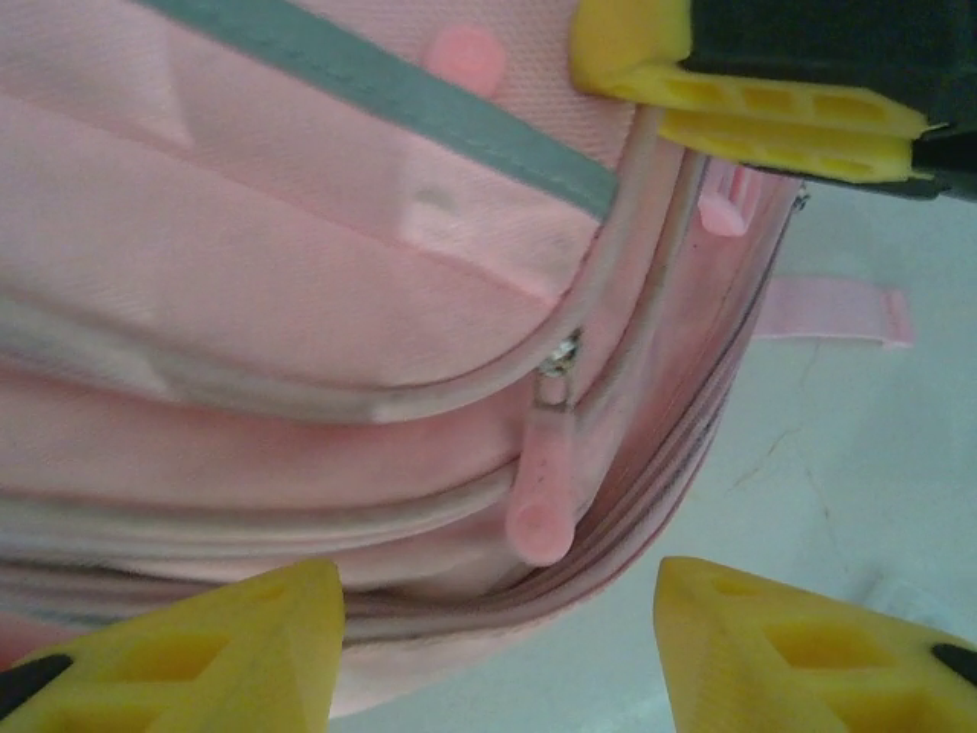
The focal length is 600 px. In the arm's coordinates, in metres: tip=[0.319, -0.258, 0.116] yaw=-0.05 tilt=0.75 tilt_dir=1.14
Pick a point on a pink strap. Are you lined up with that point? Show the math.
Pink strap: at (834, 313)
Spot straight below the gripper: (446, 571)
Error right in the picture: about 0.183 m
Error up in the picture: about 0.092 m
Picture right, in the arm's axes = (cos(yaw), sin(yaw)) = (cos(-0.05), sin(-0.05)) = (0.999, -0.050)
Picture up, in the arm's axes = (-sin(yaw), cos(yaw)) = (0.050, 0.999)
Move = error right * picture right + error up * picture up = 0.183 * (0.999, -0.050) + 0.092 * (0.050, 0.999) = (0.187, 0.083) m
New position = tip + move = (0.319, -0.258) + (0.187, 0.083) = (0.506, -0.175) m
Length of the move = sqrt(0.187^2 + 0.083^2) = 0.205 m
Lined up (within 0.02 m)? 0.205 >= 0.02, so no
